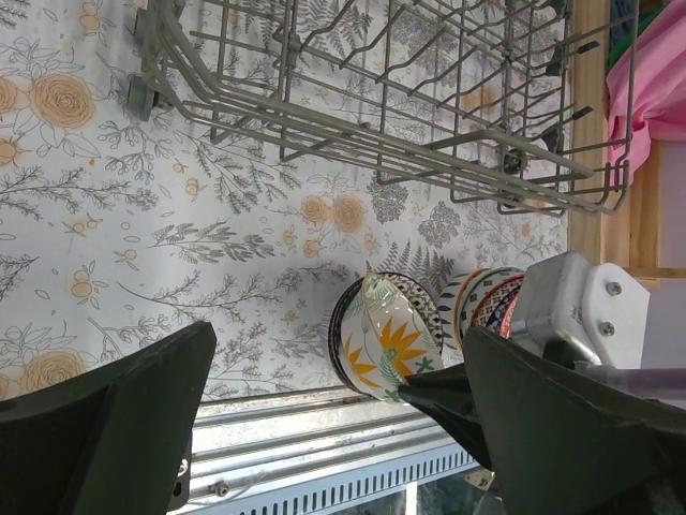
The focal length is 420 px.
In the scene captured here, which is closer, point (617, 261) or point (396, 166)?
point (396, 166)

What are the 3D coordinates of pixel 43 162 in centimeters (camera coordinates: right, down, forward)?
(-21.9, -7.4, 29.7)

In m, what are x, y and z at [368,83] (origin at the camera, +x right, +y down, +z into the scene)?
(0.025, -0.200, 0.458)

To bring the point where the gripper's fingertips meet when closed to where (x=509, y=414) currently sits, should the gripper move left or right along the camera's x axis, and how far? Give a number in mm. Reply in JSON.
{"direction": "right", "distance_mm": 40}

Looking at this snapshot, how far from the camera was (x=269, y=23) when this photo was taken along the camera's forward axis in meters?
0.394

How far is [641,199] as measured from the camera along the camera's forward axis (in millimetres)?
796

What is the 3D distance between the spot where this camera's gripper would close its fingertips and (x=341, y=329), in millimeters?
203

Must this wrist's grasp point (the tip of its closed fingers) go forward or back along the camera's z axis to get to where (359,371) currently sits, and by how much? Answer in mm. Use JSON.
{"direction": "forward", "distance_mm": 178}

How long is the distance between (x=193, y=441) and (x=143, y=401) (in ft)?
0.095

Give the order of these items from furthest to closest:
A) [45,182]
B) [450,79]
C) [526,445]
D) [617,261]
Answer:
[617,261] > [450,79] > [45,182] > [526,445]

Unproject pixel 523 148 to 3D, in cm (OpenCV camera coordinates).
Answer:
(11.9, -7.7, 27.6)

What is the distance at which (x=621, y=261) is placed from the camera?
78.9 cm

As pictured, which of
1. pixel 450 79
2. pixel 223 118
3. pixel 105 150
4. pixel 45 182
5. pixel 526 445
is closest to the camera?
pixel 526 445

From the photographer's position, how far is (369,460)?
460 mm

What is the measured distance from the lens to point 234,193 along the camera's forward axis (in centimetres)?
37.6

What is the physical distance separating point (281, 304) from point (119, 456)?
33.0 cm

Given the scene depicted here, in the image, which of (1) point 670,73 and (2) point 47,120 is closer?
(2) point 47,120

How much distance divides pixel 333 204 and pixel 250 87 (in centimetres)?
13.7

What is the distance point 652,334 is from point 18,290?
38.22 inches

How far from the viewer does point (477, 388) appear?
10.7 centimetres

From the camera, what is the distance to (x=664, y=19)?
584 mm

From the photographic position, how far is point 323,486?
427mm

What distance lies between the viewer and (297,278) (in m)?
0.411

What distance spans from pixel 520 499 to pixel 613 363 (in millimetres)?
92

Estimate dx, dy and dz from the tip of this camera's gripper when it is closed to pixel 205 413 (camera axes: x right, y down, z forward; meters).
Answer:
(-0.036, 0.024, -0.032)

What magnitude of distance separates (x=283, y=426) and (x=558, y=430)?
372 mm

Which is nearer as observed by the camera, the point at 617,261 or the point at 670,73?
the point at 670,73
